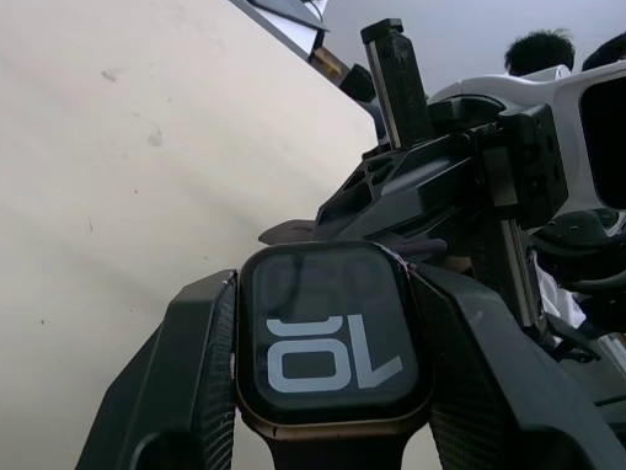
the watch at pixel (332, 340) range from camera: 86 millimetres
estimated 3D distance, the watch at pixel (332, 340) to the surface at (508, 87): 116 millimetres
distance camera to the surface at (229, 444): 78 millimetres
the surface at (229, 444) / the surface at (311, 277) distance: 34 millimetres
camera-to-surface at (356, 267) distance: 98 millimetres
